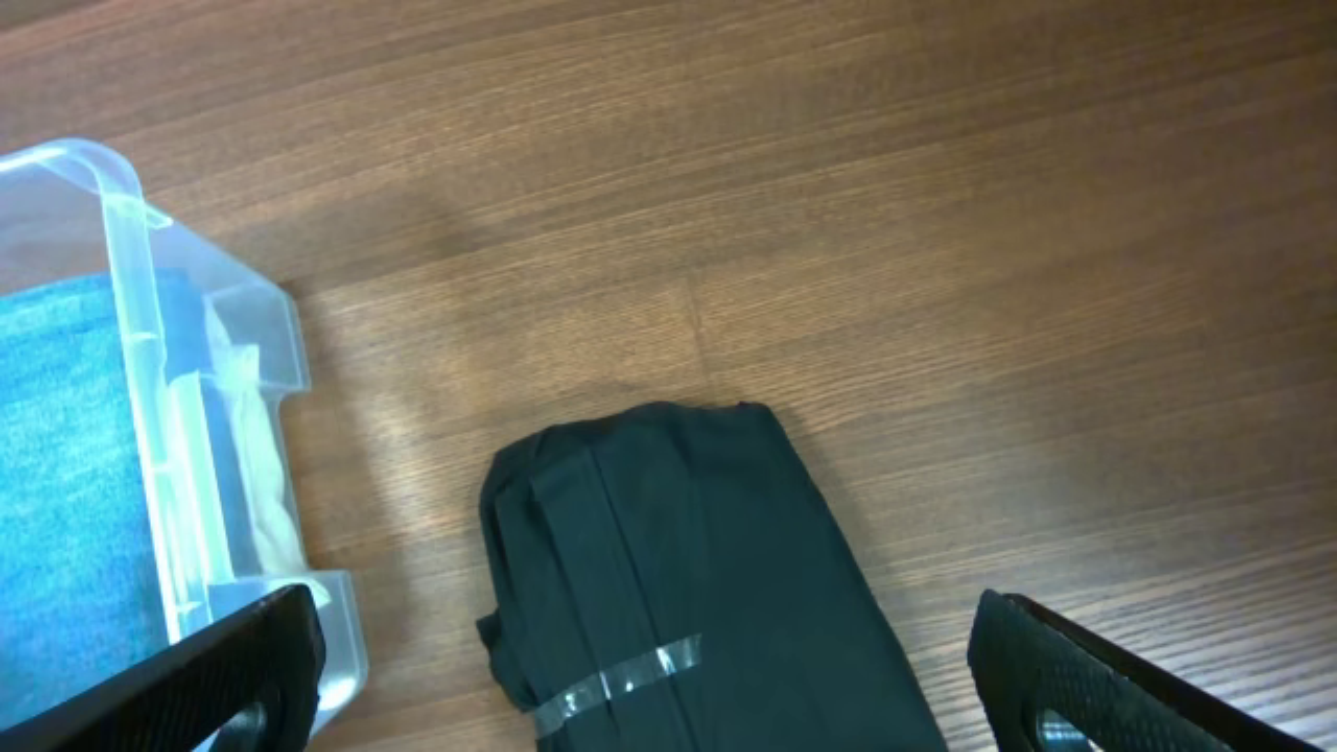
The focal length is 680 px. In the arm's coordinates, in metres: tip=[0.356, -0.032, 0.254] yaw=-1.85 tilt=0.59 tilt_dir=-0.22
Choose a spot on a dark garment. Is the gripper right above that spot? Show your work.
Dark garment: at (661, 533)
Going straight down, the gripper lands at: (681, 525)
Gap right in the picture ≈ -0.009 m
Gap up in the picture ≈ -0.005 m
Picture right, in the arm's axes = (cos(yaw), sin(yaw)) = (cos(-1.85), sin(-1.85)) = (-0.276, -0.961)
Picture up, in the arm's axes = (-sin(yaw), cos(yaw)) = (0.961, -0.276)
Move = gap right × picture right + gap up × picture up = -0.009 × (-0.276, -0.961) + (-0.005) × (0.961, -0.276) = (-0.002, 0.010) m
Target = tip + move = (0.356, -0.032) + (-0.002, 0.010) = (0.354, -0.022) m
Distance to move = √((-0.002)² + 0.010²) = 0.010 m
Lined up (within 0.02 m)? 0.010 < 0.02, so yes
